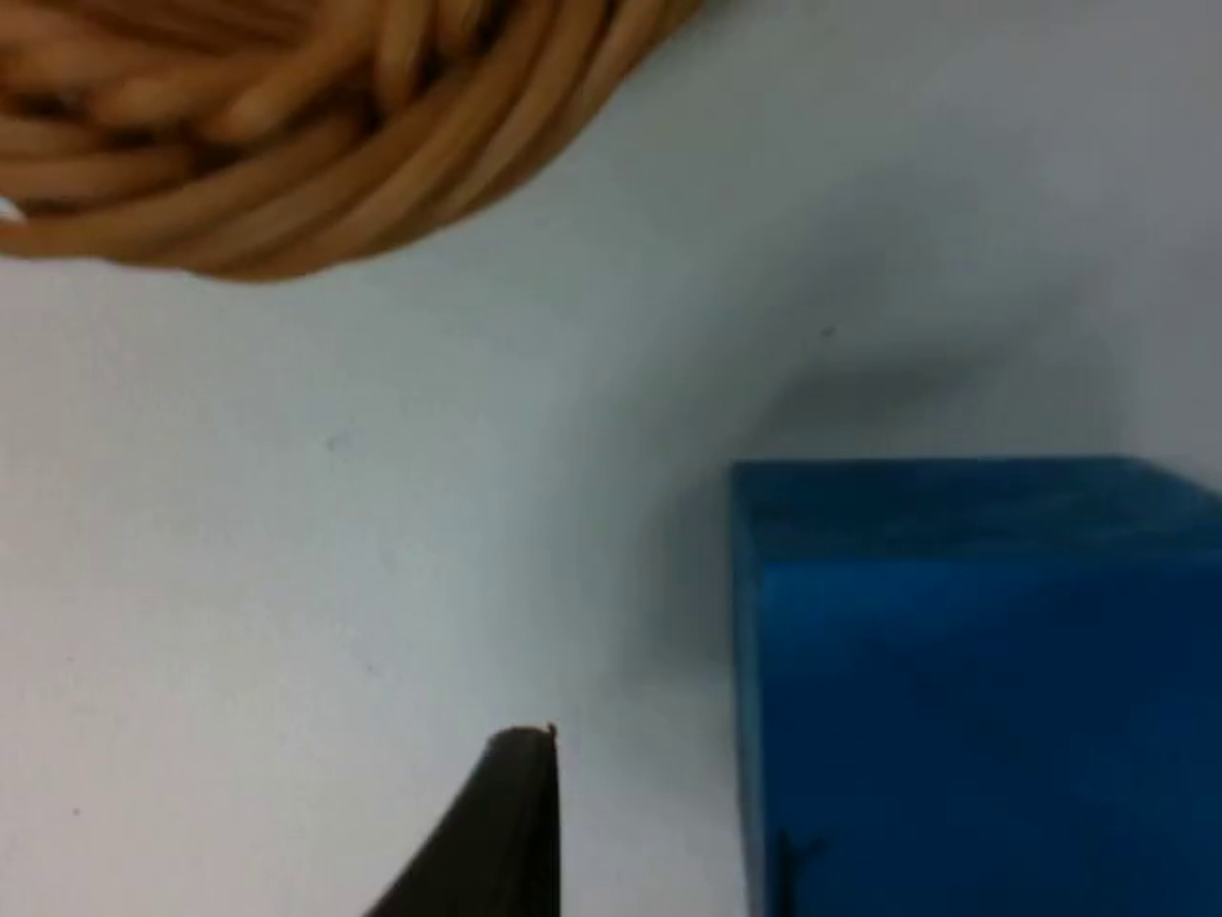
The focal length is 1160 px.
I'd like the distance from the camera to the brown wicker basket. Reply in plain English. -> It's 73 millimetres away.
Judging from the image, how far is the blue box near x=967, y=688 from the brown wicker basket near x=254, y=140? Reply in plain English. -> Estimated: 68 millimetres.
